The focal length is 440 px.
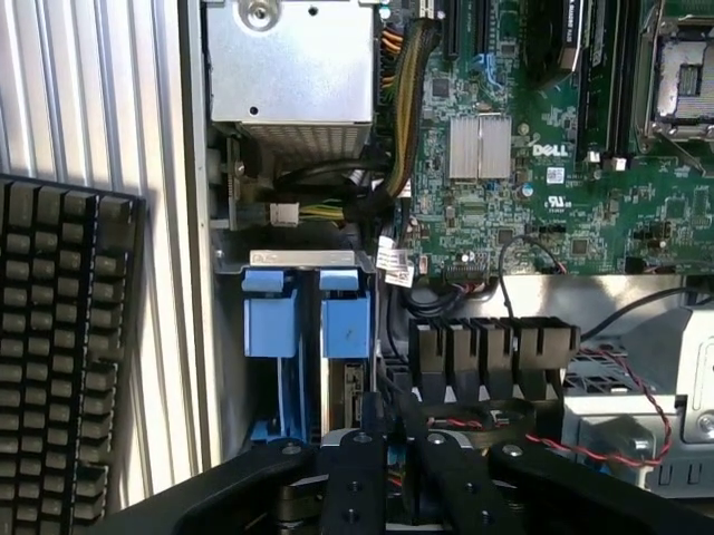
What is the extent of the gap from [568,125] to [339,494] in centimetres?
32.3

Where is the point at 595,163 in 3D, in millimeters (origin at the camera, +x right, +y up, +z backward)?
(170, 78, -310)

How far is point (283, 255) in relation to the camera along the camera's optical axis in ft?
0.617

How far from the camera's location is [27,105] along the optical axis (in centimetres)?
32.4

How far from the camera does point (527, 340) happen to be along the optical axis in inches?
10.38

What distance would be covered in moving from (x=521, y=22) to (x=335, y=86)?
0.705 feet

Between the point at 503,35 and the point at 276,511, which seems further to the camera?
the point at 503,35

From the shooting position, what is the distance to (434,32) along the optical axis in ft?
0.774

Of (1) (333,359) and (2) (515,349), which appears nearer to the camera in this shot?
(1) (333,359)

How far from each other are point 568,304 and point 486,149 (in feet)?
0.473

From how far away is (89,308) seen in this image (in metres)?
0.312

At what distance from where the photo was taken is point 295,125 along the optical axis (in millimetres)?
175

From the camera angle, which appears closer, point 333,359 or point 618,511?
point 618,511

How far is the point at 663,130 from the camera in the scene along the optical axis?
12.56 inches

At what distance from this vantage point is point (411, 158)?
0.244 m

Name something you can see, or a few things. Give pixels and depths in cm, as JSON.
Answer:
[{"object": "black keyboard", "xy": [57, 369], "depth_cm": 31.5}, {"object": "disk", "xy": [344, 334], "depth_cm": 19.3}]

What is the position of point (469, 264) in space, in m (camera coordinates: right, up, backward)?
(0.085, 0.006, -0.332)

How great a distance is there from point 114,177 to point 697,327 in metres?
0.411
